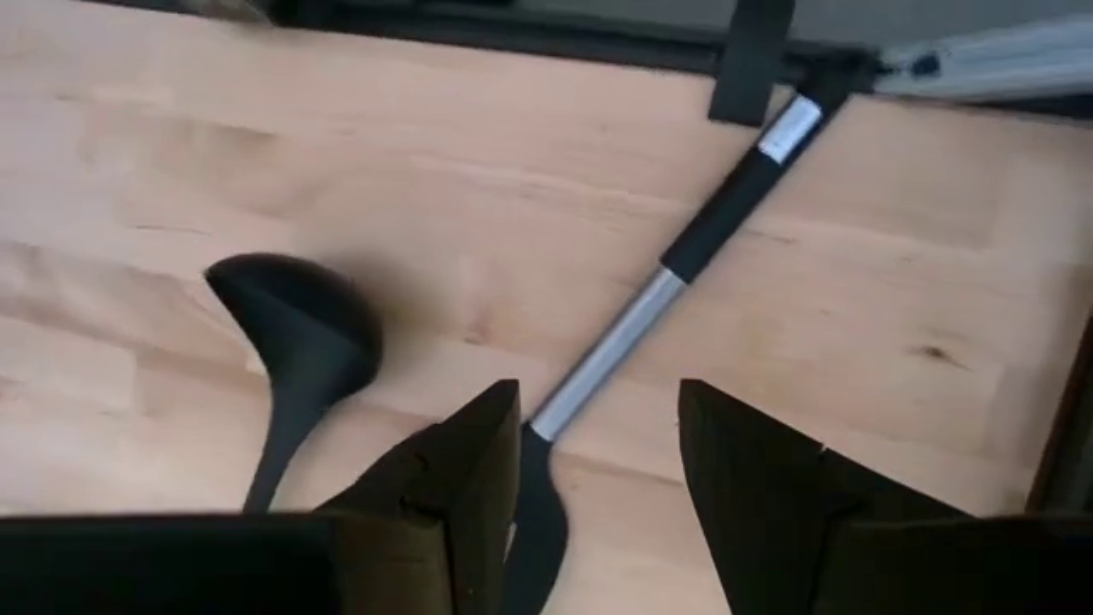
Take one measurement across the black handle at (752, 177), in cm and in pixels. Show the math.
True size ≈ 12.5 cm
Endpoints: (672, 271), (854, 58)
Size in pixels = √((854 - 672)² + (271 - 58)²) = 280 px
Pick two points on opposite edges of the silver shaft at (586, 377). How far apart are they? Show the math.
True size ≈ 10.9 cm
Endpoints: (538, 434), (675, 275)
Size in pixels = √((675 - 538)² + (434 - 275)²) = 210 px
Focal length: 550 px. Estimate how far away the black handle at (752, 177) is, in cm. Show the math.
Distance = focal length · true size / size in pixels = 550 · 12.5 / 280 = 24.6 cm
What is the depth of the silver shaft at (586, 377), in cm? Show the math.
Distance = focal length · true size / size in pixels = 550 · 10.9 / 210 = 28.5 cm
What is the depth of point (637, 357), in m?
0.284
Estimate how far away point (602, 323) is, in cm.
28.6
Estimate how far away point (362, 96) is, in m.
0.300
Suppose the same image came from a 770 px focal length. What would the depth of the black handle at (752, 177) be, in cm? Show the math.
Distance = focal length · true size / size in pixels = 770 · 12.5 / 280 = 34.4 cm
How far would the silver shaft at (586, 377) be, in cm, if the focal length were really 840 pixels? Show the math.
Distance = focal length · true size / size in pixels = 840 · 10.9 / 210 = 43.6 cm
